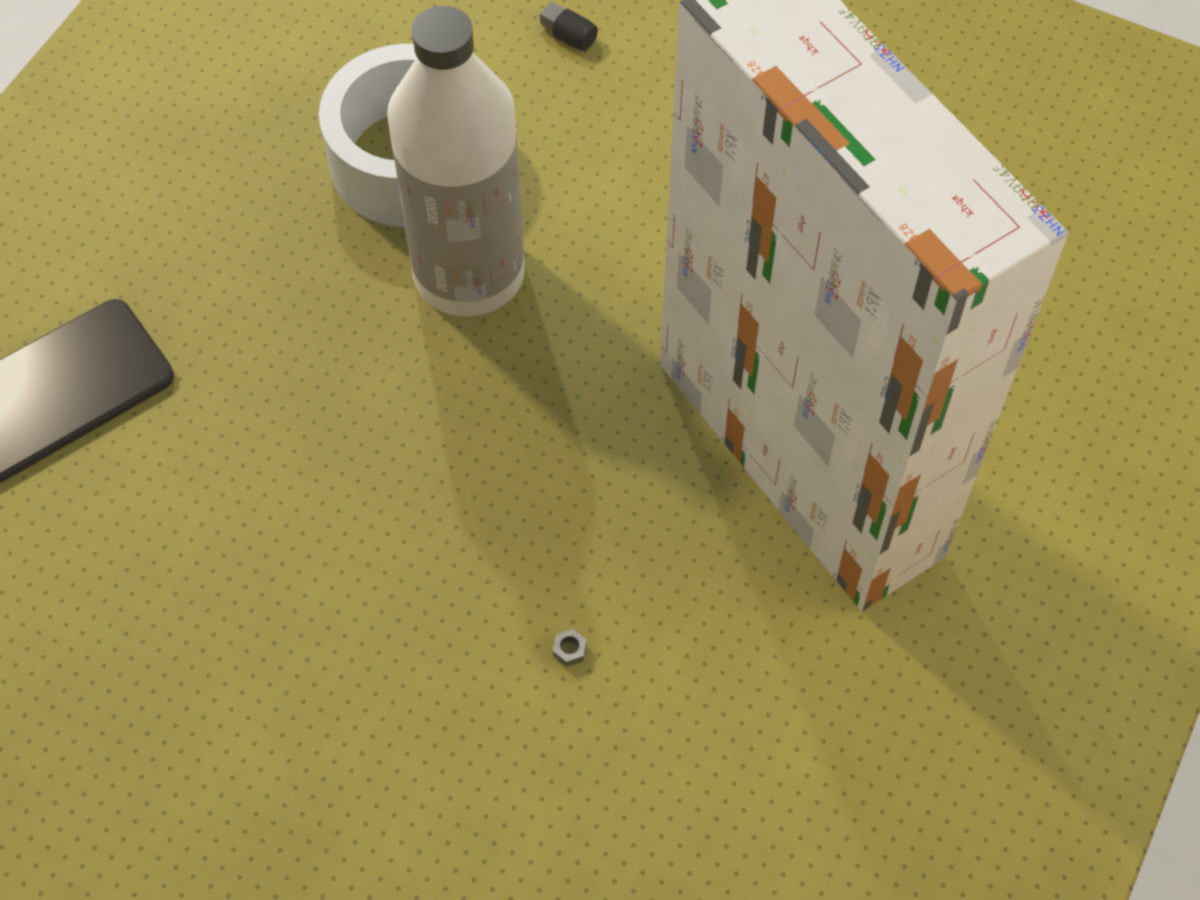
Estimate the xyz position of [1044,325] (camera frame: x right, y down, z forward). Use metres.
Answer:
(0.257, -0.072, 1.064)

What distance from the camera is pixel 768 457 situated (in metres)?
0.977

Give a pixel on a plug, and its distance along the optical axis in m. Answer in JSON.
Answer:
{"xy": [569, 26], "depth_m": 1.152}

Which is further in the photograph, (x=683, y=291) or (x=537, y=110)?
(x=537, y=110)

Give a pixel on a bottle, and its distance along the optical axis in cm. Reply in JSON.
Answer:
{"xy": [457, 170], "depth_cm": 94.7}

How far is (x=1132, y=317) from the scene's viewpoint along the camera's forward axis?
3.498 feet

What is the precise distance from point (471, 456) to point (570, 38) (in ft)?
0.978

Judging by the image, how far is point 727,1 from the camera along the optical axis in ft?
2.588

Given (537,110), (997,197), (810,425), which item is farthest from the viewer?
(537,110)

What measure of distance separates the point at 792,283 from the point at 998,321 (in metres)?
0.111

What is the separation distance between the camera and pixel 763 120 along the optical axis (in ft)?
2.554

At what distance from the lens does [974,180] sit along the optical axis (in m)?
0.742

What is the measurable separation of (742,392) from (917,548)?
12.1 cm

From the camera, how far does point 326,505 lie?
1.007 m

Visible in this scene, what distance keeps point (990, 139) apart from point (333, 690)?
523 mm

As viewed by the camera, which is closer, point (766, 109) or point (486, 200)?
point (766, 109)

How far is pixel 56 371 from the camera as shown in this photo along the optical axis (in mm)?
1039

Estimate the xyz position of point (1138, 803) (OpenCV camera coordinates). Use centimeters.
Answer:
(27.1, 17.8, 92.5)

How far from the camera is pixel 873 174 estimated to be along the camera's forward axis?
744mm
